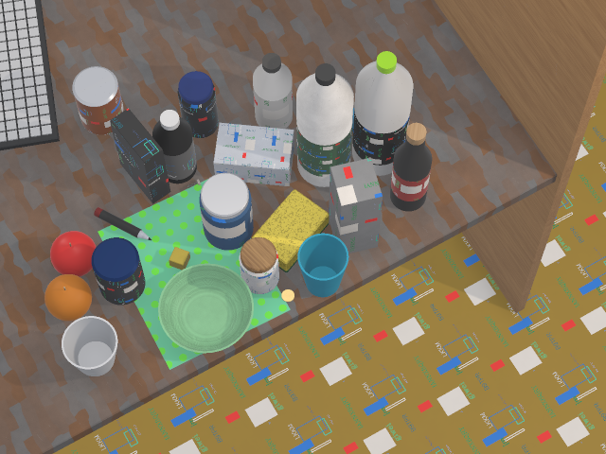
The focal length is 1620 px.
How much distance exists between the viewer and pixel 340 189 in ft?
8.029

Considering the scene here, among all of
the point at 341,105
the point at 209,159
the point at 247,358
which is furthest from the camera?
the point at 247,358

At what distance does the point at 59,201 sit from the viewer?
266.0 cm

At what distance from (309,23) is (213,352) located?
0.630 meters

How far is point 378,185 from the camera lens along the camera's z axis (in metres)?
2.449

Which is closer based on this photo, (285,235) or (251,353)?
(285,235)

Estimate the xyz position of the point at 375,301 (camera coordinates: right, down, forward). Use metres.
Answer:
(0.146, 0.150, 3.269)

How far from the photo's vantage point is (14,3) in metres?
2.791

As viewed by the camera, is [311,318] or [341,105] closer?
[341,105]

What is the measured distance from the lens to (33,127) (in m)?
2.699

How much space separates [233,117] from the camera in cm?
272.0

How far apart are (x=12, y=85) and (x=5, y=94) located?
21 millimetres

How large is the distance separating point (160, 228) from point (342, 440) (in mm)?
728

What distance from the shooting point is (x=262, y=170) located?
2.623 meters

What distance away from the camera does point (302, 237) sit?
258.9cm

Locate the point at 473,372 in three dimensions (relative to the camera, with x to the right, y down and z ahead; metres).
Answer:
(0.338, 0.288, 3.208)

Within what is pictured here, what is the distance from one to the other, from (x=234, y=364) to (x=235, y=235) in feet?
2.288
